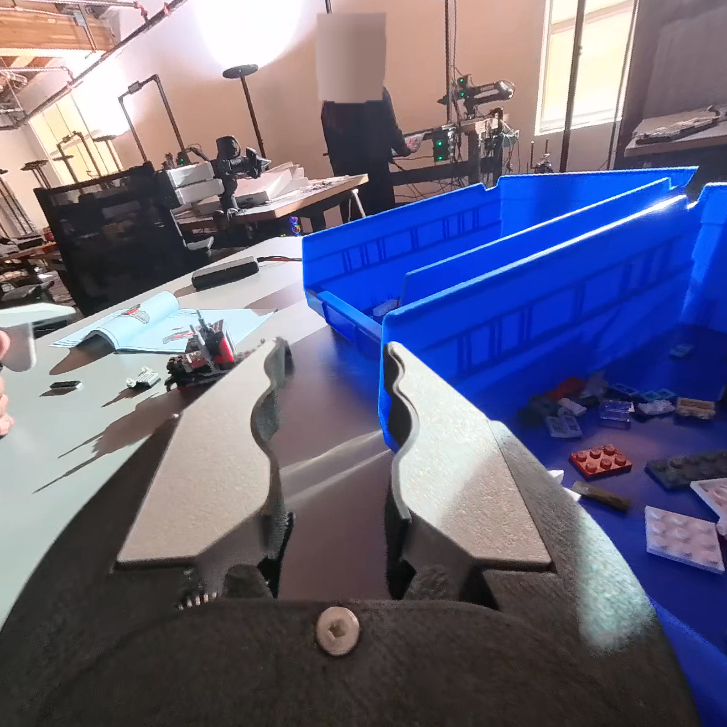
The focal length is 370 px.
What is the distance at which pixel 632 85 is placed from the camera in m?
2.706

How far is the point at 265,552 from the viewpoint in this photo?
2.89 inches

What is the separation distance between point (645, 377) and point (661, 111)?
3452mm

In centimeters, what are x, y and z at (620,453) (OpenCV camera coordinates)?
(14.4, 5.2, 21.8)

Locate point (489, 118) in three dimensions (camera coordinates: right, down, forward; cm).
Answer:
(87.7, -174.1, 279.0)

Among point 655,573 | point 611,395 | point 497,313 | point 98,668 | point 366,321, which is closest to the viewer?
point 98,668

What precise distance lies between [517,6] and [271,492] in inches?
164.73

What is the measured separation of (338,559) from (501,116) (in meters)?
3.406

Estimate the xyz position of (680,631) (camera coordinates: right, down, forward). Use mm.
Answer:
(84, 73, 102)

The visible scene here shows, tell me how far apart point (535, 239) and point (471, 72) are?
3.894m

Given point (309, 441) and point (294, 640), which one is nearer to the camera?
point (294, 640)

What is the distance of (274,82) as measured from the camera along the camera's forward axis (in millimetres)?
4127

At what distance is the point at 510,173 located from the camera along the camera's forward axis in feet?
10.637

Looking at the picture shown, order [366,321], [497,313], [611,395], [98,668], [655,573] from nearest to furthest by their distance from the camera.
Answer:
[98,668], [655,573], [497,313], [611,395], [366,321]

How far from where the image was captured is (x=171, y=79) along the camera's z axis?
468.4 cm

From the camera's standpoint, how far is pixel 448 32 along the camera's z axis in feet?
7.904

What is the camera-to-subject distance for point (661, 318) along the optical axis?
1.004 ft

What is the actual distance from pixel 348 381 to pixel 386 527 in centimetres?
16.2

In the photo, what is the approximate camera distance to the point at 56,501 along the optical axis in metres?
0.255

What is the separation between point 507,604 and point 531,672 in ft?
0.036

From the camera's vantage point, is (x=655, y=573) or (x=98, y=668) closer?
(x=98, y=668)

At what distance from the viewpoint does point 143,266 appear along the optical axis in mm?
1442

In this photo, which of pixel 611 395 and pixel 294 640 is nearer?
pixel 294 640
